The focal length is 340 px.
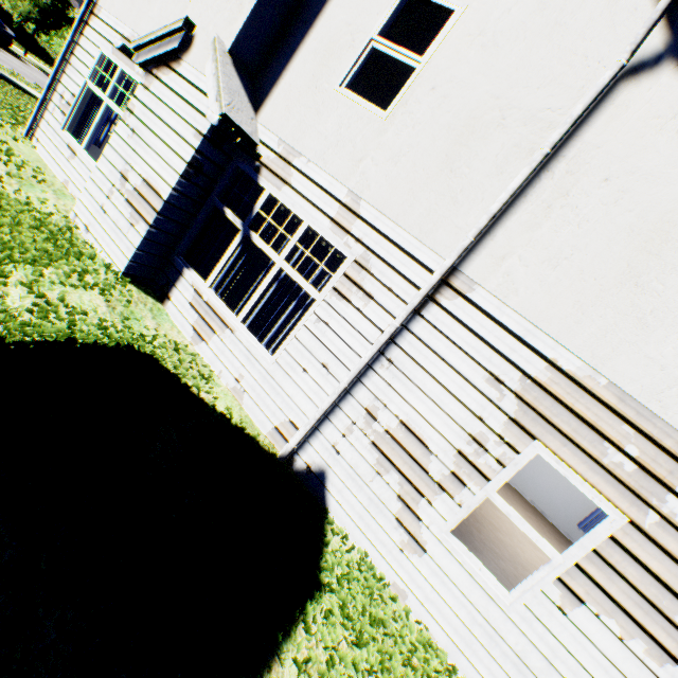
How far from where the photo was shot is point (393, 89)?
13078 mm

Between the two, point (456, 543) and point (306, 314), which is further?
point (306, 314)

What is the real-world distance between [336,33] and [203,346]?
16.9 feet

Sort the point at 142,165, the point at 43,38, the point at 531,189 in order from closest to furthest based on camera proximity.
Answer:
the point at 531,189
the point at 142,165
the point at 43,38

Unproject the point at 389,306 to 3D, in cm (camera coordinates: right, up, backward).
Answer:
(65, 42, -440)

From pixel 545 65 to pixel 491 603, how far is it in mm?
6062

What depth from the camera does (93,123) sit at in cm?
763

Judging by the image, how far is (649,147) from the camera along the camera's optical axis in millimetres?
3422

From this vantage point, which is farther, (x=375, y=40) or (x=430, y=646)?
(x=375, y=40)

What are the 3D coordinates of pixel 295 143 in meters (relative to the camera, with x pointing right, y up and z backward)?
(-0.67, 2.97, -5.15)

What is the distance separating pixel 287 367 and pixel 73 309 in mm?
2752

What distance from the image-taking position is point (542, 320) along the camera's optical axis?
12.2 feet

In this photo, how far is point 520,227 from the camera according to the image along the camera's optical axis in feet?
12.6

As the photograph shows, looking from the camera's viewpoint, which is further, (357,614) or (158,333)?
(158,333)

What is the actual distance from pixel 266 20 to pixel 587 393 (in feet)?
21.9

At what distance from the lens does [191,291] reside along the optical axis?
5.82 metres

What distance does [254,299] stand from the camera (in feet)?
17.5

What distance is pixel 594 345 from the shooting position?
351 centimetres

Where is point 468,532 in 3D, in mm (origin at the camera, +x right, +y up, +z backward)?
(2657, -3959, -6941)

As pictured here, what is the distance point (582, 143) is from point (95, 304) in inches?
246

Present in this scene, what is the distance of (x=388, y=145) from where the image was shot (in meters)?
4.55

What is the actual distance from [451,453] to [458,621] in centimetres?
186

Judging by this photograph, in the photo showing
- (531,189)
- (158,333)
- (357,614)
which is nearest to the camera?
(357,614)
